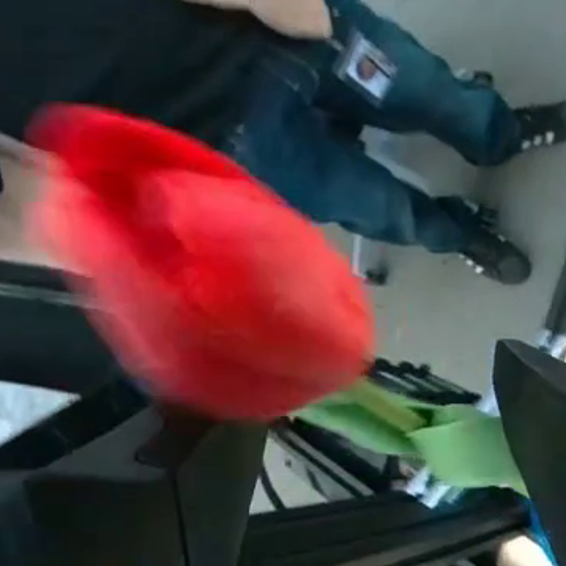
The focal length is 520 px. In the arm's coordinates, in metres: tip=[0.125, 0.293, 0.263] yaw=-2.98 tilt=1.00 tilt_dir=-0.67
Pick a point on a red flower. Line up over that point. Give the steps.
Red flower: pixel (199, 284)
Where the gripper would land: (396, 369)
Offset right in the image ≈ 0.001 m
Offset up in the image ≈ 0.008 m
Image right, in the arm's axes = (cos(yaw), sin(yaw)) = (cos(-2.98), sin(-2.98)) = (-0.987, -0.161)
Image up, in the arm's axes = (-sin(yaw), cos(yaw)) = (0.161, -0.987)
Move = offset right · image right + offset up · image up = 0.001 · (-0.987, -0.161) + 0.008 · (0.161, -0.987) = (0.000, -0.008) m
Goal = tip + move = (0.125, 0.293) + (0.000, -0.008) = (0.125, 0.285) m
Distance to move = √(0.000² + (-0.008)²) = 0.008 m
Lined up before the move (within 0.02 m)? 0.008 < 0.02, so yes
